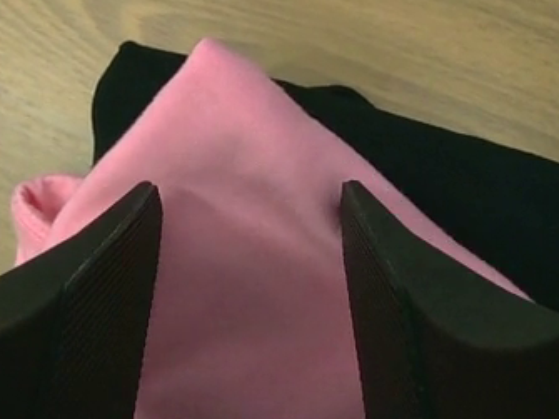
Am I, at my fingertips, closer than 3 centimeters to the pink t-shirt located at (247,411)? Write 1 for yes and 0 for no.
0
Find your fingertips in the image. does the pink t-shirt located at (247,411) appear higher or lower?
lower
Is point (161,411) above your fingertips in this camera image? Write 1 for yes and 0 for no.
0
